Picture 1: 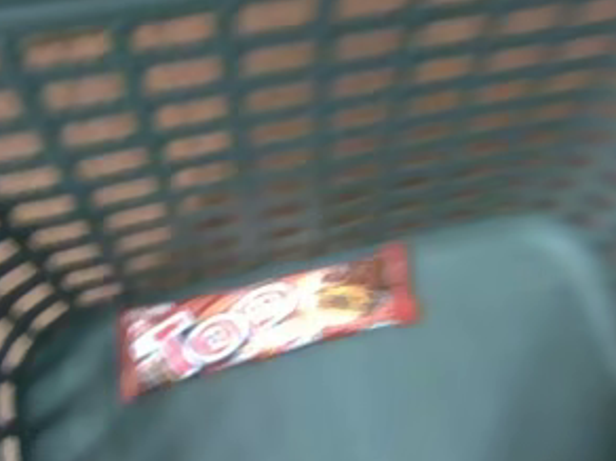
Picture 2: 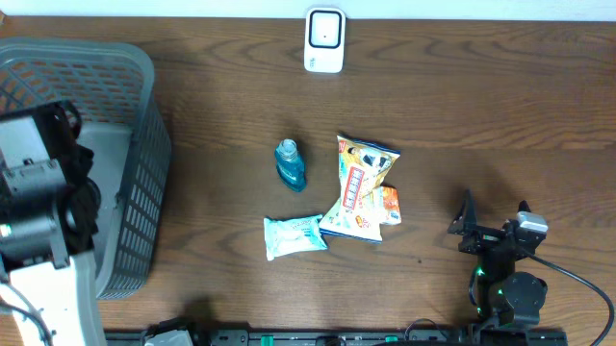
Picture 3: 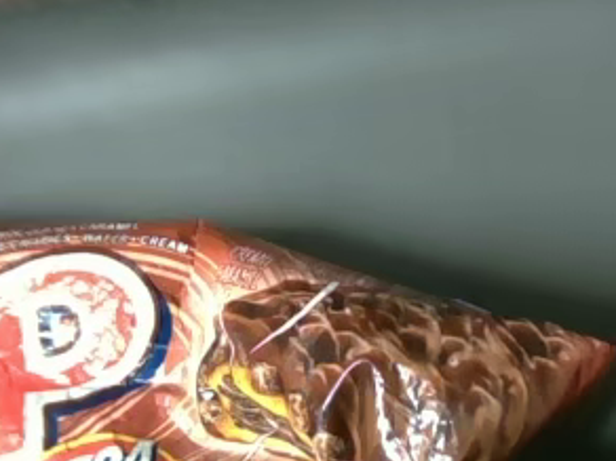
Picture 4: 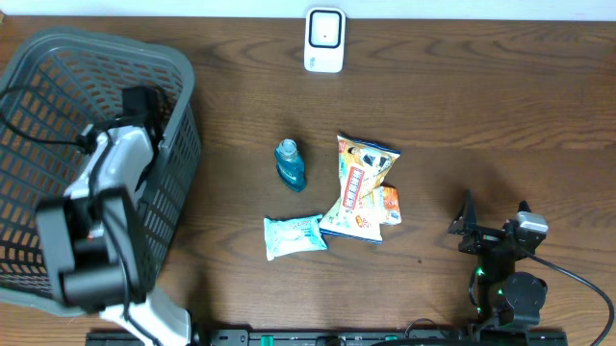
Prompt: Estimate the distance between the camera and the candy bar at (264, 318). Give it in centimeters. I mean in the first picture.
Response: 39.9 centimeters.

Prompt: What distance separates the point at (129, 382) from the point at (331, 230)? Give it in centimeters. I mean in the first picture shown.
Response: 14.3 centimeters.

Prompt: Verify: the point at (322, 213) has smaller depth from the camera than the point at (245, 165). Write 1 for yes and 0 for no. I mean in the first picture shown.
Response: 0

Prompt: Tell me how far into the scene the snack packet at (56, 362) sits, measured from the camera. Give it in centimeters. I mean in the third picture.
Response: 11.0 centimeters.

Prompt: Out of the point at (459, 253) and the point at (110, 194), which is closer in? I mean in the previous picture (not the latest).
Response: The point at (459, 253).

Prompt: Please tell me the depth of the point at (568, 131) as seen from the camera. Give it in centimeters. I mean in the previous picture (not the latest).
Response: 11.5 centimeters.

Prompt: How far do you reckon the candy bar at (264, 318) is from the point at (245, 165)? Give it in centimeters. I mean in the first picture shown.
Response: 11.1 centimeters.

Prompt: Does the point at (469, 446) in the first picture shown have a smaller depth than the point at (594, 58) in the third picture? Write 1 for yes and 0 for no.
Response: 0

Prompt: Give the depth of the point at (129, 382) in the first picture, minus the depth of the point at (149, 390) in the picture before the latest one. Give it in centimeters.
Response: 29.0 centimeters.

